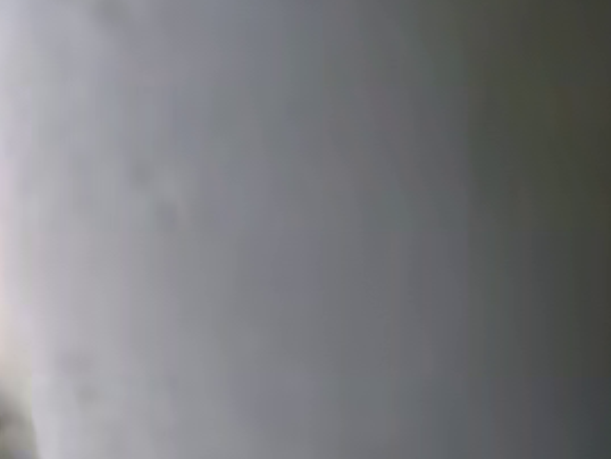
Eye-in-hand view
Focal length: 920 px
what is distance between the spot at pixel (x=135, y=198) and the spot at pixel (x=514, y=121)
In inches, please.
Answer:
0.8
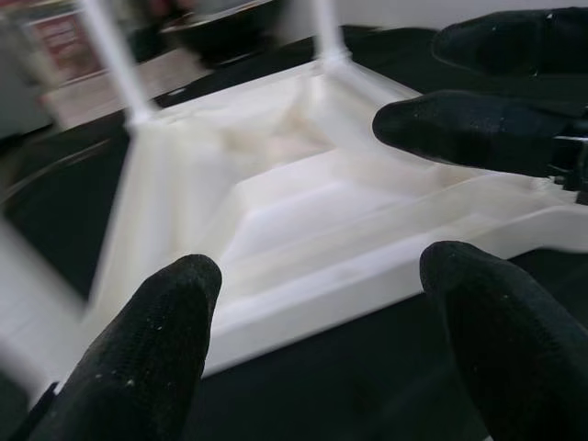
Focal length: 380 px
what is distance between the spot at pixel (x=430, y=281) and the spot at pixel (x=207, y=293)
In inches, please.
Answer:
2.2
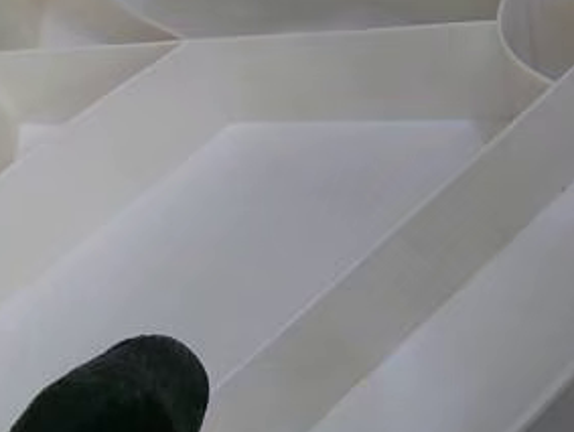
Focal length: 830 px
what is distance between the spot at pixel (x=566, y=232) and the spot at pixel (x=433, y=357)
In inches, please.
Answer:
1.8
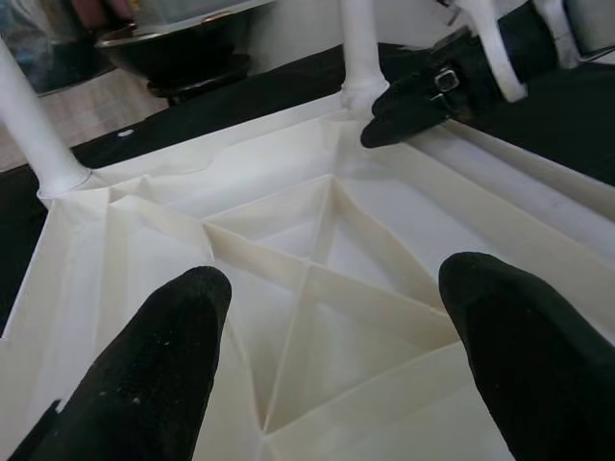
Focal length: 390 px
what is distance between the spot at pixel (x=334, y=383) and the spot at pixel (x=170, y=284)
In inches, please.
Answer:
5.2
